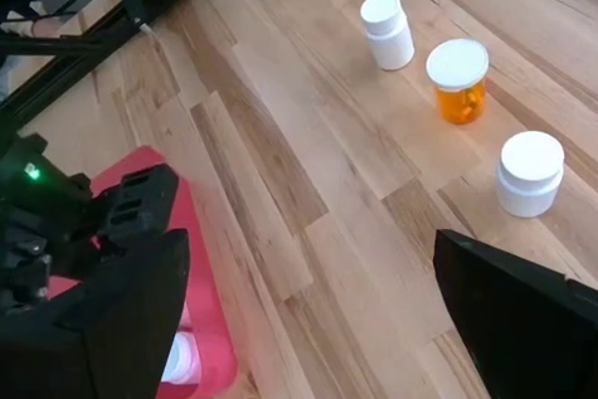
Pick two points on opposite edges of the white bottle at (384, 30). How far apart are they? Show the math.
Real size ≈ 3.7 cm
Endpoints: (366, 36), (406, 25)
Size in the image = √((406 - 366)² + (36 - 25)²) = 41 px
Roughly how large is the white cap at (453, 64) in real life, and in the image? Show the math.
Real size ≈ 4.4 cm
Endpoints: (427, 64), (487, 64)
Size in the image = 487 - 427 = 60 px
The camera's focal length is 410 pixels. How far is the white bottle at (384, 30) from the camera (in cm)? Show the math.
Distance = focal length · real size / size in the image = 410 · 3.7 / 41 = 37.0 cm
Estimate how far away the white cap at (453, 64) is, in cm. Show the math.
Distance = focal length · real size / size in the image = 410 · 4.4 / 60 = 30.1 cm
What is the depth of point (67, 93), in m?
0.680
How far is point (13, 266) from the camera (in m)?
0.227
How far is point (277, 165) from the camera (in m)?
0.434
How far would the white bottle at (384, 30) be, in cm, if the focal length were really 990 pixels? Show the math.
Distance = focal length · real size / size in the image = 990 · 3.7 / 41 = 89.3 cm
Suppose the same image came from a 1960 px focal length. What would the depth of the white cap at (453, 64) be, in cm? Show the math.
Distance = focal length · real size / size in the image = 1960 · 4.4 / 60 = 143.7 cm
